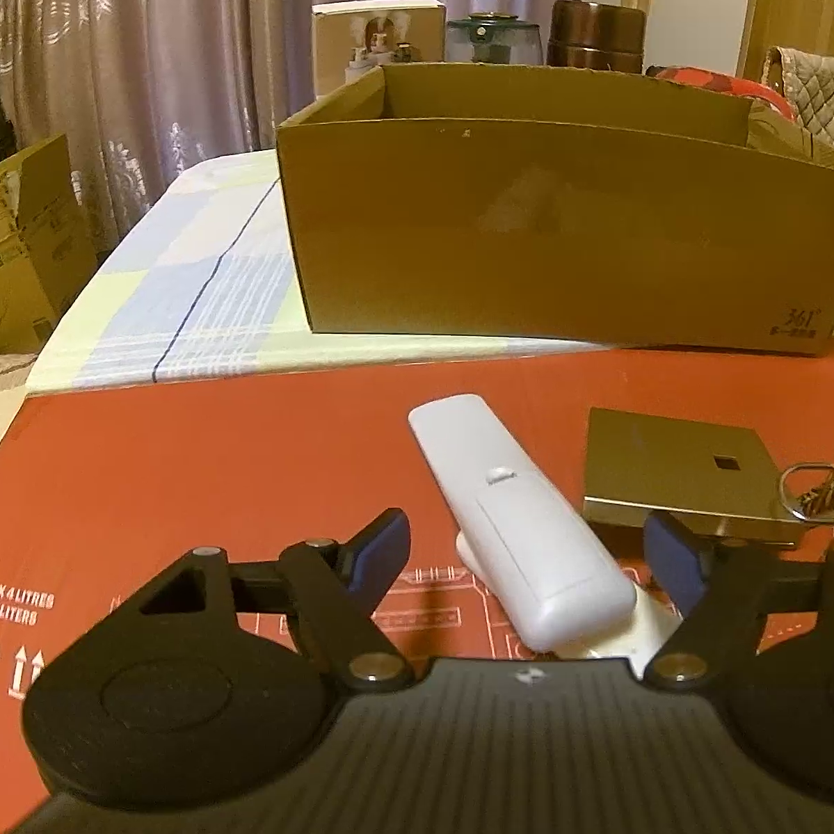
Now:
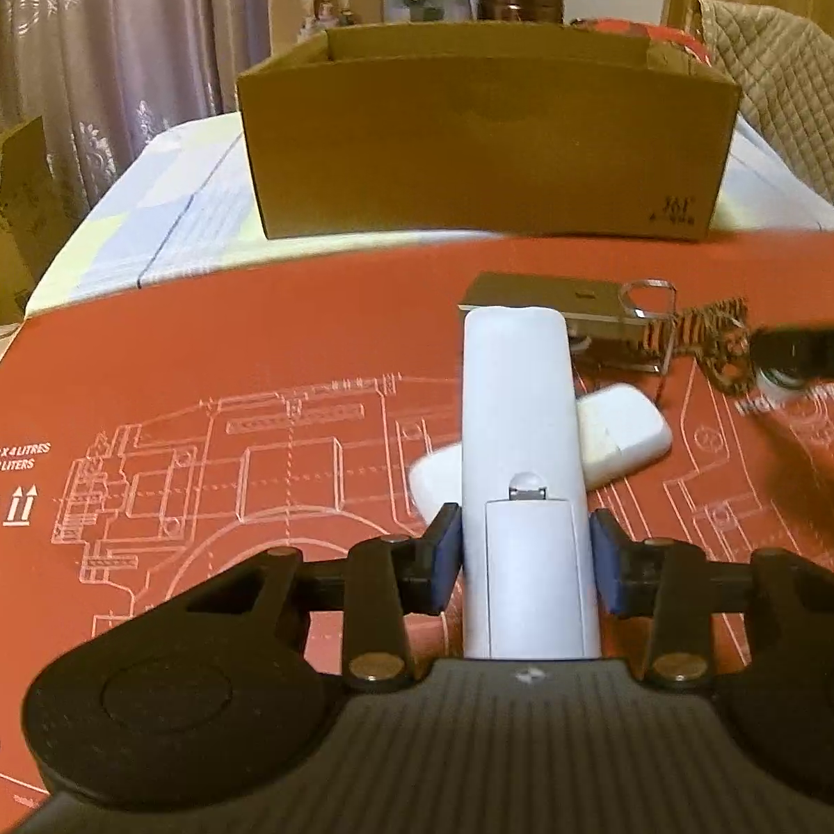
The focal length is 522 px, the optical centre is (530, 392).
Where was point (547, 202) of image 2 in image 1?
[660, 311]
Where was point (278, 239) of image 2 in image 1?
[326, 334]
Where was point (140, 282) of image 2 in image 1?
[156, 375]
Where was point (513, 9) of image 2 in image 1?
[588, 52]
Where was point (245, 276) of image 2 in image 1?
[286, 385]
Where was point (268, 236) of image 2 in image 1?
[314, 328]
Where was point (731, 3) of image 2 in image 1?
[811, 55]
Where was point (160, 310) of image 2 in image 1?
[180, 422]
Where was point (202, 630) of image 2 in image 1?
on the gripper
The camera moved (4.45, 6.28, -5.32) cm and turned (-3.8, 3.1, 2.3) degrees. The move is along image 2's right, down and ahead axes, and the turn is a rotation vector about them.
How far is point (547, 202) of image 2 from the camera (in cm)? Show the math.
In image 1: (660, 311)
Lens distortion: too large to triangulate
Estimated depth ≈ 34.3 cm
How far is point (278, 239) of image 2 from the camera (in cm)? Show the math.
In image 1: (326, 334)
Lens distortion: too large to triangulate
Estimated depth ≈ 33.8 cm
